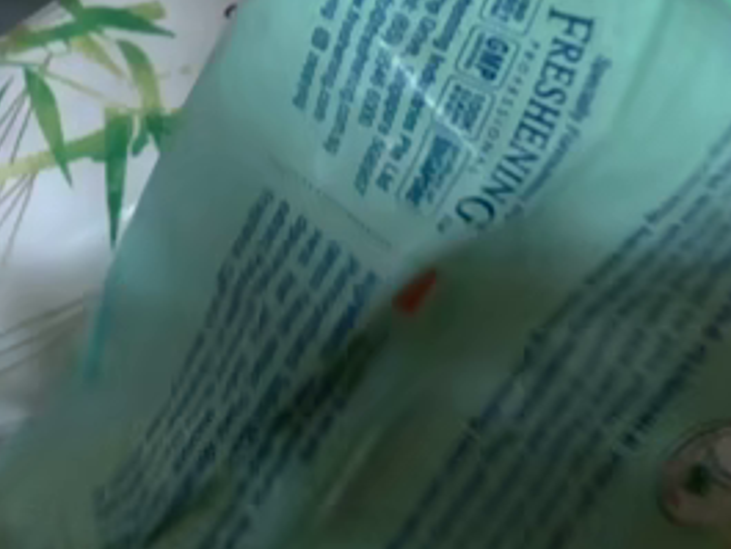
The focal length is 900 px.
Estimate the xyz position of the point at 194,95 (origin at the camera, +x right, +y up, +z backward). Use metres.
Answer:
(-0.018, 0.018, -0.091)

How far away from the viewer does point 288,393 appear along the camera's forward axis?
0.09 m

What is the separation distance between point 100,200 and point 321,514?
0.04 m

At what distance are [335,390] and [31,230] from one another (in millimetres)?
40

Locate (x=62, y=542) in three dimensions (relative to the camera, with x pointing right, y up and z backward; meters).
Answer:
(-0.031, -0.027, -0.093)

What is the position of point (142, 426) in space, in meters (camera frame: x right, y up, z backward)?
(-0.023, -0.016, -0.095)

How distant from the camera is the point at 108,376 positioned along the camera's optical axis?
0.10 m

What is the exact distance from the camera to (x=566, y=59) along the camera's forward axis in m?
0.08

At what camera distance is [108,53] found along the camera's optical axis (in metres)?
0.10

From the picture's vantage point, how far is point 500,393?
90 mm

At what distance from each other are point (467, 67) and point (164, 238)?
0.120ft

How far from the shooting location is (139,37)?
10.3cm

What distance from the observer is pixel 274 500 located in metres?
0.09

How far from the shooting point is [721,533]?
0.10 meters

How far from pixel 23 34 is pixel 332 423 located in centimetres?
6.2

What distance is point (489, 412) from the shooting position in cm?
9.0
